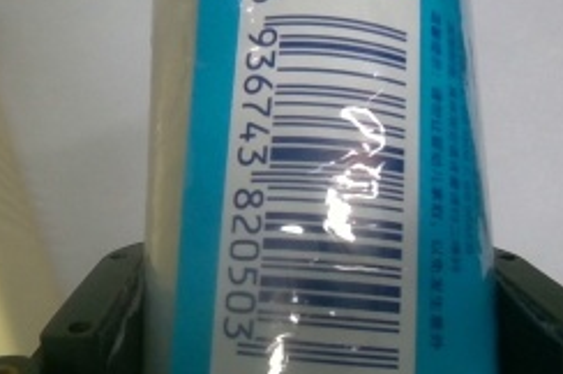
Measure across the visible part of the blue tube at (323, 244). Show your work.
True span ≈ 4.8 cm
Edges: (178, 244), (490, 244)
Apparent span = 490 - 178 = 312 px
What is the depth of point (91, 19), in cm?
30.4
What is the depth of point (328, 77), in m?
0.073
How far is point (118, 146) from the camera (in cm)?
30.1
